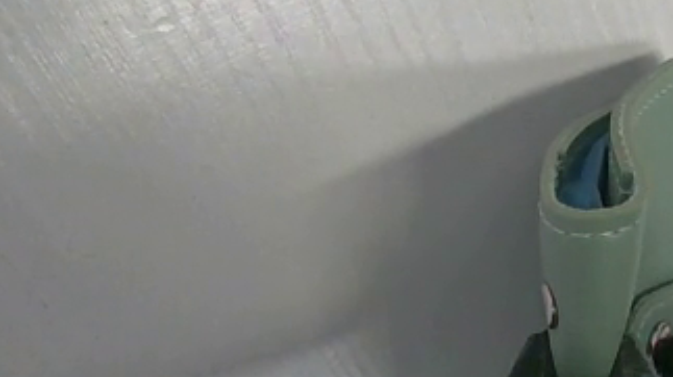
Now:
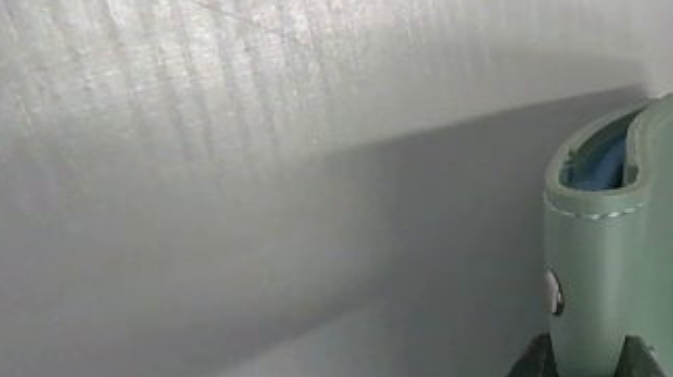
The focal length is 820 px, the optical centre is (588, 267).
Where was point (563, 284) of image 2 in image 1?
moved
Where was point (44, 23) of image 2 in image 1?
out of view
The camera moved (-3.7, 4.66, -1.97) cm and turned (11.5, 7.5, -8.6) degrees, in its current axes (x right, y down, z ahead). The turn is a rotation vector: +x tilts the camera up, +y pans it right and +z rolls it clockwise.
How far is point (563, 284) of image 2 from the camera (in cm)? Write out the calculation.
Same point in image 1: it moved, so can't triangulate
Depth by eye ≈ 11.4 cm
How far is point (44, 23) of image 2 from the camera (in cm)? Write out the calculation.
Same point in image 1: out of view, so can't triangulate
Depth by eye ≈ 10.7 cm
